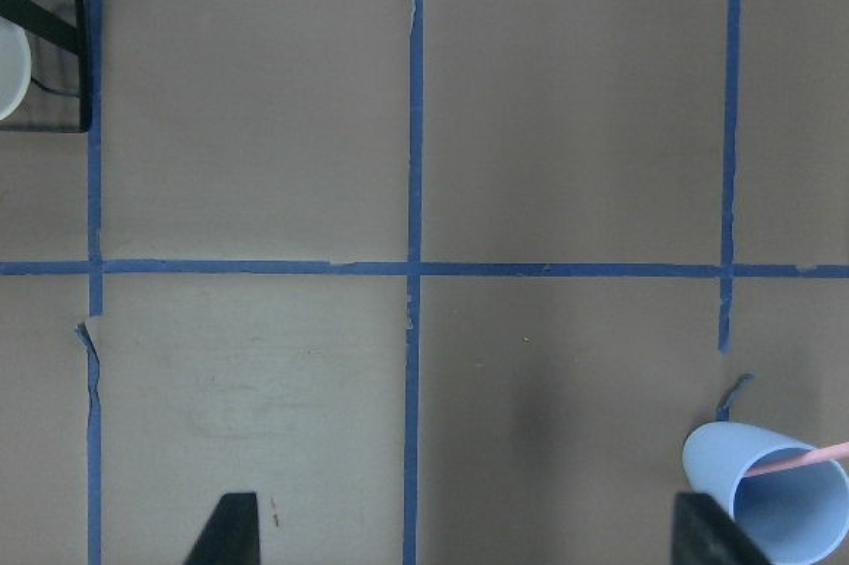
Question: How far ahead of the fingertips is the cup located at (773,496), measured along the gripper's pointing direction?
Answer: Roughly 12.1 in.

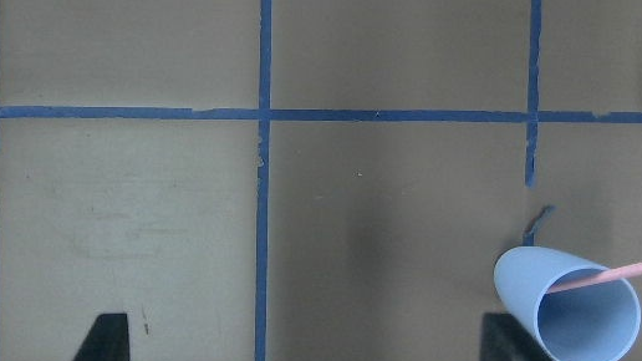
Question: How far ahead of the fingertips is the cup located at (571,304), measured along the gripper's pointing direction?
Answer: Roughly 12.2 in.

